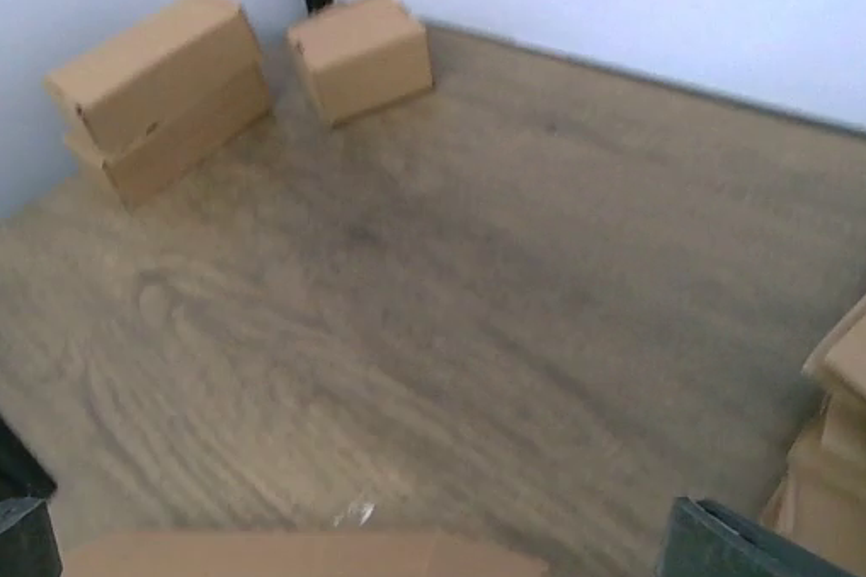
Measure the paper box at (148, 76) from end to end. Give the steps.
Actual size ≈ 18.6 cm
Edges: (69, 122), (246, 20)
Apparent size = √((246 - 69)² + (122 - 20)²) = 204 px
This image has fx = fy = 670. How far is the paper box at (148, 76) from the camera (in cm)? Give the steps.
Distance = focal length · actual size / apparent size = 670 · 18.6 / 204 = 61.1 cm
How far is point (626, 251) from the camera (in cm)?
46.1
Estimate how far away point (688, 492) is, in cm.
34.5
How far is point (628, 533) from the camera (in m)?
0.338
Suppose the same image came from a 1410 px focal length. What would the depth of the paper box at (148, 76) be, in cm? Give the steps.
Distance = focal length · actual size / apparent size = 1410 · 18.6 / 204 = 128.6 cm
